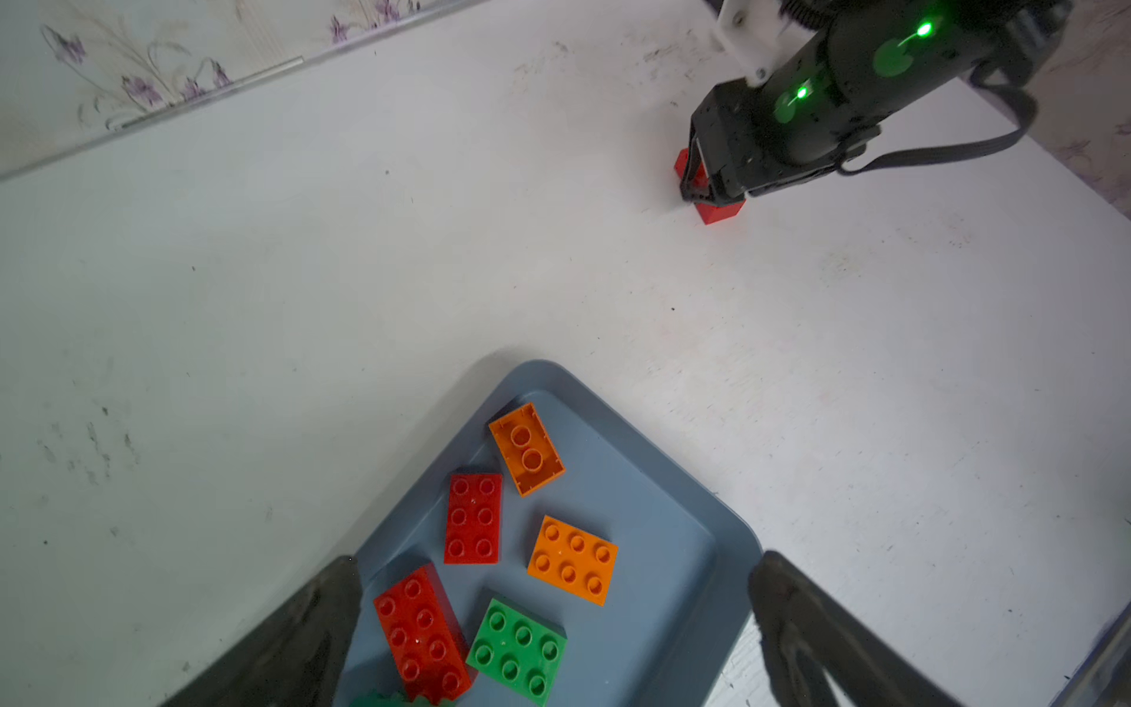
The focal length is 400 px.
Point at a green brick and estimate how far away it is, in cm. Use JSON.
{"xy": [516, 651], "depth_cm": 21.8}
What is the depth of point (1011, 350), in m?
0.32
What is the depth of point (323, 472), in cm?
26.5
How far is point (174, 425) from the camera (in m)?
0.27
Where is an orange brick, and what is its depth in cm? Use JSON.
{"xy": [575, 558], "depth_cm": 23.7}
